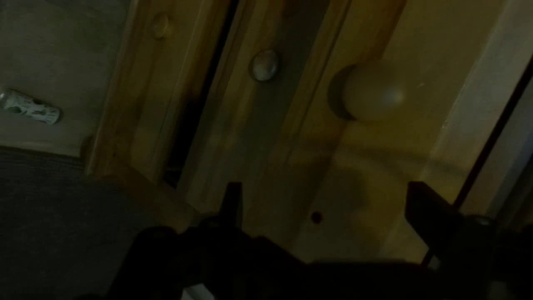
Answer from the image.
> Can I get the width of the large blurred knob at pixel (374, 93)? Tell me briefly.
roughly 4.4 centimeters
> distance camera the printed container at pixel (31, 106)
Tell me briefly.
That's 63.2 centimeters.
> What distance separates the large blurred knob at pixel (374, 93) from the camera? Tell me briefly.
Roughly 21.1 centimeters from the viewpoint.
